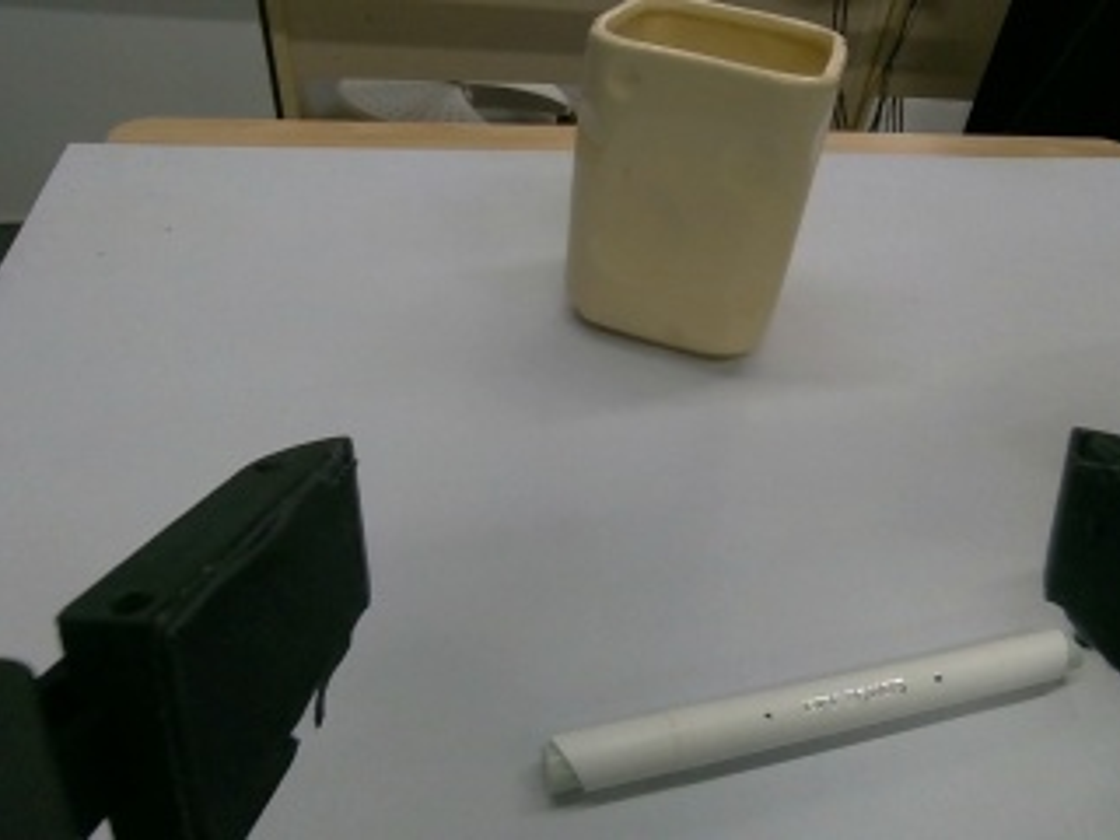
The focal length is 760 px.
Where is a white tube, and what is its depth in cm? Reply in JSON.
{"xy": [694, 736], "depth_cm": 17.2}
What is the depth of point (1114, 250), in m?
0.448
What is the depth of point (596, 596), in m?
0.211
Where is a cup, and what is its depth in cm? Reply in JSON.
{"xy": [712, 75], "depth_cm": 22.9}
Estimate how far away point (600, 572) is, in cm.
21.9
